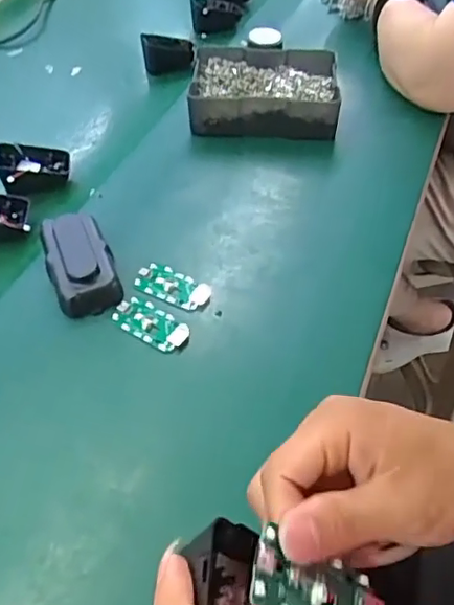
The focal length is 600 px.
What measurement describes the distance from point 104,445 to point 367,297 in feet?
0.763

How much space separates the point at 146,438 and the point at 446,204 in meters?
0.559

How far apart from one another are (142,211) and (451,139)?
0.448 m

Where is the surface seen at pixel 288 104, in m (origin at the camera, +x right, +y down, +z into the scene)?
(0.063, -0.203, 0.607)

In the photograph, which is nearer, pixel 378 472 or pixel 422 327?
pixel 378 472

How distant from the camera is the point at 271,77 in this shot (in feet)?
2.217

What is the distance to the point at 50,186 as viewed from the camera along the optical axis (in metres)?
0.598

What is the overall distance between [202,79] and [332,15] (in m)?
0.313

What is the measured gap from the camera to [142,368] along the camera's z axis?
443mm

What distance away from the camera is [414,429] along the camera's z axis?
261mm

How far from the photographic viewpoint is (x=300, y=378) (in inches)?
17.32

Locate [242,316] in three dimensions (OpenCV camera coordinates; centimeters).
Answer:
(1.2, 1.1, 47.6)

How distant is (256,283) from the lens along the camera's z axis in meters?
0.504

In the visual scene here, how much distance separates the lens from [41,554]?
354mm

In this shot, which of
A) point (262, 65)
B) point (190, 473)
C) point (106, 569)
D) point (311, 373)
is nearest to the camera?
point (106, 569)

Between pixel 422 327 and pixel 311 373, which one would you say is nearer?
pixel 311 373

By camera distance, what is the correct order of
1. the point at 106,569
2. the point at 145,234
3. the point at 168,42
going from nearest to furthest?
the point at 106,569 < the point at 145,234 < the point at 168,42

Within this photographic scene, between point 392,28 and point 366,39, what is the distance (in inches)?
7.33

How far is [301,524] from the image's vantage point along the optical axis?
237mm

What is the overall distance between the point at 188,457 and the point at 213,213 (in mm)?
253

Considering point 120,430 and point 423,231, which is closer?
point 120,430

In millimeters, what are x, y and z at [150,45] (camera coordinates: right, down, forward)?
(-94, -316, 737)

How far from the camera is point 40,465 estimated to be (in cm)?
39.1
